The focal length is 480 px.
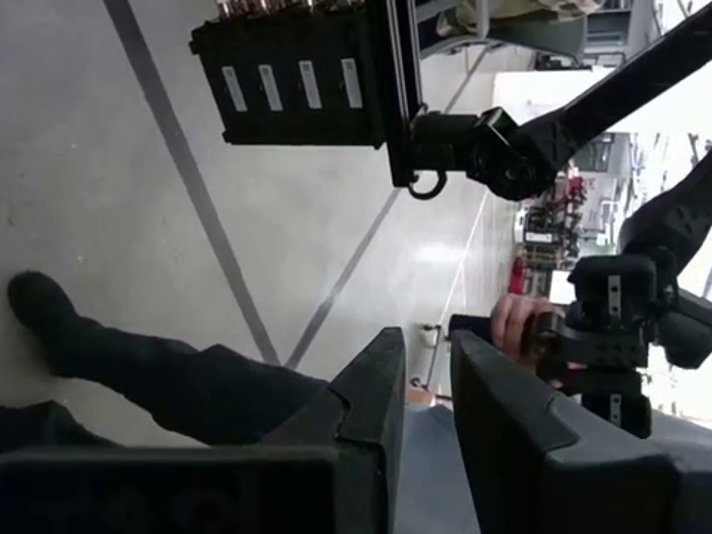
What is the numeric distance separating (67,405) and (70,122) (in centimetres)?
63.9

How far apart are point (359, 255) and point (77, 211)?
5.199ft

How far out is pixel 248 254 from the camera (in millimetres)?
1707

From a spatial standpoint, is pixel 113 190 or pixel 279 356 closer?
pixel 113 190

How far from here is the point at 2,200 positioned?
0.981 metres

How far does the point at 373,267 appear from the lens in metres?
2.750

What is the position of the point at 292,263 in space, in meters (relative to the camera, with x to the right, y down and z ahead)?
(-0.253, -0.015, 1.982)

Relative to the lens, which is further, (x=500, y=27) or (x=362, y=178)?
(x=362, y=178)

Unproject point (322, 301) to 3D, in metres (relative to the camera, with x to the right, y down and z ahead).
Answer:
(-0.151, 0.162, 2.249)

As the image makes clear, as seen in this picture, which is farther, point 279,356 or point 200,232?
point 279,356

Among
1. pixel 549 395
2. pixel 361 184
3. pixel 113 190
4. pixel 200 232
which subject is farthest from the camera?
pixel 361 184

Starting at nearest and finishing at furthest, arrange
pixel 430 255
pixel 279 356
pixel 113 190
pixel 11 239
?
1. pixel 11 239
2. pixel 113 190
3. pixel 279 356
4. pixel 430 255

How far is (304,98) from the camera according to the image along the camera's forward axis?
466mm

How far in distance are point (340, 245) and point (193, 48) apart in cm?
188.1

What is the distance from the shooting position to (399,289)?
319.5 cm

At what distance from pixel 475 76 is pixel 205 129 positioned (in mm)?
3891

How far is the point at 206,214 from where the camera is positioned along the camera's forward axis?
1493 millimetres

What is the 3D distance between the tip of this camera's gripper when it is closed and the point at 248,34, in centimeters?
43.1

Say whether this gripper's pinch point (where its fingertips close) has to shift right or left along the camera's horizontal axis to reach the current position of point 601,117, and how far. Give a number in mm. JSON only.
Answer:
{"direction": "right", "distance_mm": 208}

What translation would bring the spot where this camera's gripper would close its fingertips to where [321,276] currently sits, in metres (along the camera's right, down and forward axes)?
(-0.173, 0.024, 2.101)

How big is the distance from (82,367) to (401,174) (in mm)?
867

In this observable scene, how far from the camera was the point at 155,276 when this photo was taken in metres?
1.340

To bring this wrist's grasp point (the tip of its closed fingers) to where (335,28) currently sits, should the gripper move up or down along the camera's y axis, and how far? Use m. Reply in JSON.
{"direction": "up", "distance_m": 0.226}

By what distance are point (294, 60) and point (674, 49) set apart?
1.093ft

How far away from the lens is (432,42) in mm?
1590

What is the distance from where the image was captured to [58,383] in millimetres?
1119

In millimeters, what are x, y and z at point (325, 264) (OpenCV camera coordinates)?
(-137, -10, 2243)
